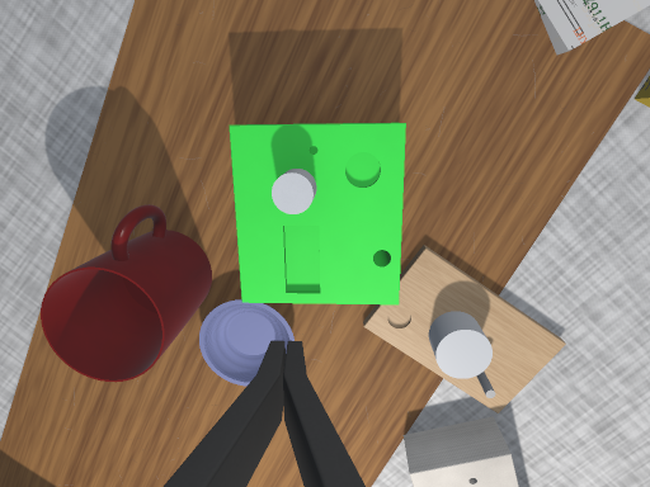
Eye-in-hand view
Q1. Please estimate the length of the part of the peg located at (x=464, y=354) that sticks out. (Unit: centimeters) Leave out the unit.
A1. 3.2

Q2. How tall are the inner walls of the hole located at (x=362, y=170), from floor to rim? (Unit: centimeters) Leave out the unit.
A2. 0.4

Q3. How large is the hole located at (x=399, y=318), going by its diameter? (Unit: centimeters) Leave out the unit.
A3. 2.0

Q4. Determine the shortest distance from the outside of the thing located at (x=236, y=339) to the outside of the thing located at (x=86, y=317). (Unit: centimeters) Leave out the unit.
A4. 1.0

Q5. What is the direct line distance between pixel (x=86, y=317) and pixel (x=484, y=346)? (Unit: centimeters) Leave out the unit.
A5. 30.0

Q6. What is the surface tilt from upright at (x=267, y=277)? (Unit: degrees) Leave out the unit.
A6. 90

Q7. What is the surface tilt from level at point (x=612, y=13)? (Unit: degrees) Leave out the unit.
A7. 18

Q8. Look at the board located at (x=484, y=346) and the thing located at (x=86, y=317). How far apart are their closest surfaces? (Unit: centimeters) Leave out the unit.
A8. 13.6

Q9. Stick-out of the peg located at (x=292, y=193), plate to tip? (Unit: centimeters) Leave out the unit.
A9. 2.4

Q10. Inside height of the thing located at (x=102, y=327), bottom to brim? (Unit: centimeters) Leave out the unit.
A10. 9.4

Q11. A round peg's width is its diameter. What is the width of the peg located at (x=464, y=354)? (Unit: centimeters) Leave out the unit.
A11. 4.3

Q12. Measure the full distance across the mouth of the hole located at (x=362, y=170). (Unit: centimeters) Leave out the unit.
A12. 2.3

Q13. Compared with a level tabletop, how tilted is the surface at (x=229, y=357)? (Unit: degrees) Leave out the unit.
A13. 42

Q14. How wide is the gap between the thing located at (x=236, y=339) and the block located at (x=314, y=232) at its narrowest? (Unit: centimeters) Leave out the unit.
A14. 1.3

